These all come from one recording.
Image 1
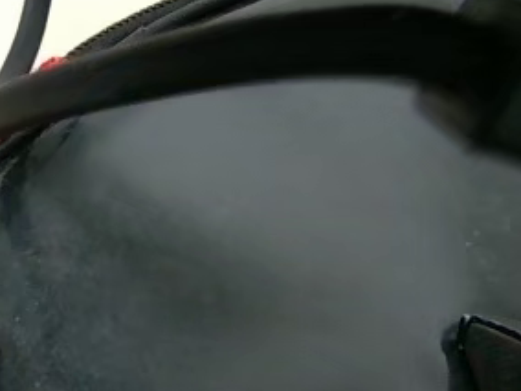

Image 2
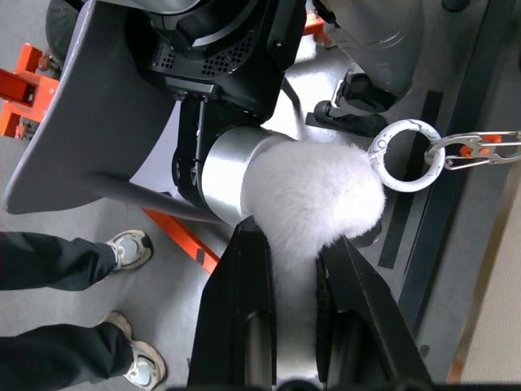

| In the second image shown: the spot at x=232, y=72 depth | 214 millimeters |
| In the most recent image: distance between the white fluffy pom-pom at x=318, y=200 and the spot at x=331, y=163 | 10 millimeters |
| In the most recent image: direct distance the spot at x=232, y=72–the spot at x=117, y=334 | 988 millimeters |
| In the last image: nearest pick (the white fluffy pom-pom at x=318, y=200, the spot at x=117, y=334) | The white fluffy pom-pom at x=318, y=200 |
